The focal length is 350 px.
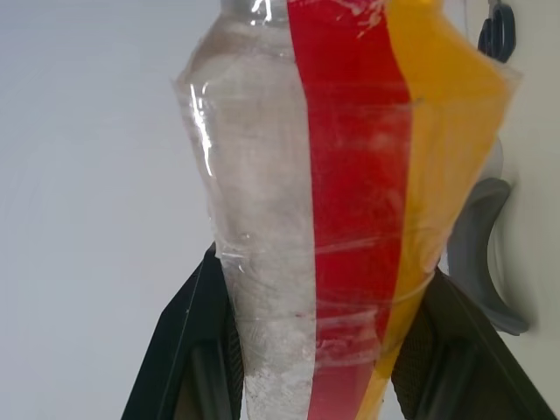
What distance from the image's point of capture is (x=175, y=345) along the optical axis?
60mm

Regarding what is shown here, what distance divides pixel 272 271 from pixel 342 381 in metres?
0.030

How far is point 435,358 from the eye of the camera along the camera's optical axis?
0.062 m

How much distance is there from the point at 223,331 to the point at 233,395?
0.65 inches

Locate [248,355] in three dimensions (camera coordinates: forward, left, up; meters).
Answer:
(0.073, 0.007, -0.030)

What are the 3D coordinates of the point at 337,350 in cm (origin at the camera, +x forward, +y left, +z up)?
(6.8, -1.1, -2.7)

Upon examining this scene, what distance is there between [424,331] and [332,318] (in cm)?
1.7

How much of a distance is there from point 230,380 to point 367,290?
3.2 centimetres

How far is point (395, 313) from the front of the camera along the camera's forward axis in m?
0.064

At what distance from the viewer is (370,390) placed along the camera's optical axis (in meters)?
0.075

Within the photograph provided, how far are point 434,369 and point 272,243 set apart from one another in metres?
0.037

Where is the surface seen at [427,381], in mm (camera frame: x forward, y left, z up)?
(64, -27, -31)

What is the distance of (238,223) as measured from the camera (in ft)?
0.207

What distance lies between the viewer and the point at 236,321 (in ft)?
0.229

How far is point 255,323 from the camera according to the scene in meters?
0.069

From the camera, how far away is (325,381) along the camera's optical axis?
0.073 meters

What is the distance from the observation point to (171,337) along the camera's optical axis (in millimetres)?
61

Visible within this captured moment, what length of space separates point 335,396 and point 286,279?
3.1cm
